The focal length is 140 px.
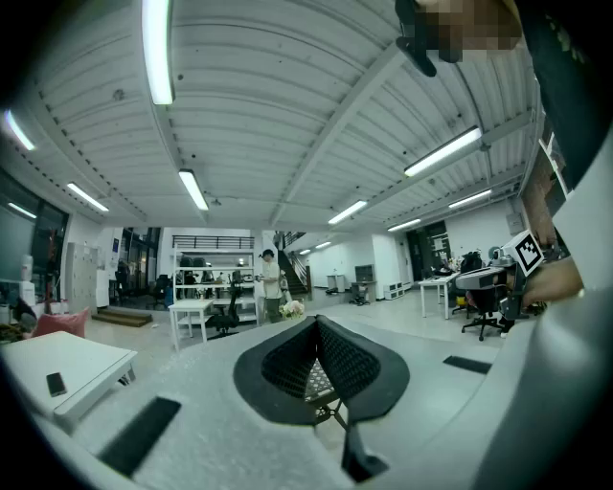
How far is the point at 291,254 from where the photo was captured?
6680 millimetres

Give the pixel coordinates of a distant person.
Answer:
(272, 281)

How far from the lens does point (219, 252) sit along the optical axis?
10.752ft

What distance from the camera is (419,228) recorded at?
559.1 centimetres

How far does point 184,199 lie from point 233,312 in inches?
103.17

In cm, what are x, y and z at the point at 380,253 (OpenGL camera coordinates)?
(247.6, -26.5, -497.2)

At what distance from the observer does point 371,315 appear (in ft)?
10.762

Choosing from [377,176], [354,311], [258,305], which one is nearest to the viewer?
[377,176]

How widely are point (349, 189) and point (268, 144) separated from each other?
1.889m

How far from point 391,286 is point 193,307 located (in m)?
5.370

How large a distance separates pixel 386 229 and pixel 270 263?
472.3 centimetres

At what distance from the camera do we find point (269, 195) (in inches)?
117.94

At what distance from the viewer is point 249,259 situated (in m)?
4.377

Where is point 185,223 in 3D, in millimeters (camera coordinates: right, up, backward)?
(-3542, 626, -3277)

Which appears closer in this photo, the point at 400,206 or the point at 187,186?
the point at 187,186

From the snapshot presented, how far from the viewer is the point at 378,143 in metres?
1.727

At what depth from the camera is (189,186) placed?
165.5 centimetres

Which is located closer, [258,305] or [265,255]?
[265,255]
